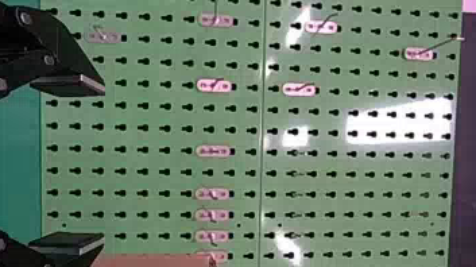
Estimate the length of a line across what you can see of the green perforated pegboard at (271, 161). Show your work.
Physical size: about 97.1 cm
Edge pixels: (43, 161), (452, 161)
Apparent size = 452 - 43 = 409 px
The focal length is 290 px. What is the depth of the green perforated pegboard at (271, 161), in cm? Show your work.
Depth = focal length * physical size / apparent size = 290 * 97.1 / 409 = 68.8 cm
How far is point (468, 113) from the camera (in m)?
0.87
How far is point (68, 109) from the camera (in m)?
0.64
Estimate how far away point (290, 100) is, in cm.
67.8
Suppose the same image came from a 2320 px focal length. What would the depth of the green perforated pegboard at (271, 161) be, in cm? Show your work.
Depth = focal length * physical size / apparent size = 2320 * 97.1 / 409 = 550.8 cm
